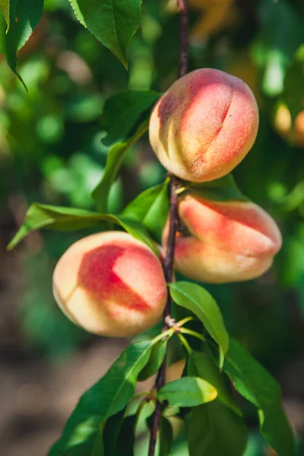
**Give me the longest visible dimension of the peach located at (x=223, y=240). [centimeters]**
It's 6.7 centimeters long.

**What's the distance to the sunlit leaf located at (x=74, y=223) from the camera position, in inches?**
21.0 inches.

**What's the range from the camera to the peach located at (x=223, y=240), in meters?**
Its depth is about 0.501 meters.

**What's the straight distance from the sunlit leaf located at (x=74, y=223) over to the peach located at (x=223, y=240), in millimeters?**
My estimate is 94 millimeters.

